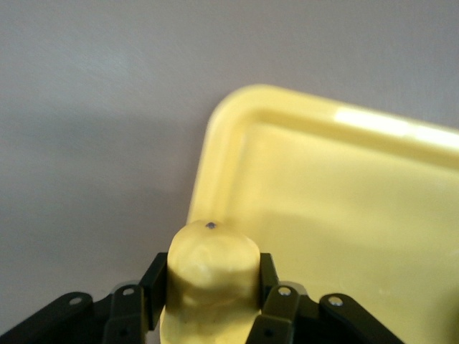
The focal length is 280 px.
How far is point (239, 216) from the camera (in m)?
0.226
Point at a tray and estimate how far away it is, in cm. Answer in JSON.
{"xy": [344, 208], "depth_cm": 21.5}
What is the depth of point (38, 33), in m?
0.219
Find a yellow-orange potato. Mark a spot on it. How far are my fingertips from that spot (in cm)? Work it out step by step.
Where the fingertips would meet: pixel (214, 280), depth ≈ 16.4 cm
Yellow-orange potato: pixel (211, 254), depth ≈ 12.7 cm
Forward = object depth - fingertip depth = 12.7 - 16.4 = -3.7 cm
Right of the fingertips ≈ 0.1 cm
Down from the fingertips ≈ -2.6 cm
Straight-line distance = sqrt(forward^2 + right^2 + down^2) = sqrt((-3.7)^2 + 0.1^2 + (-2.6)^2) = 4.5 cm
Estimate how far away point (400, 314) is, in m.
0.226
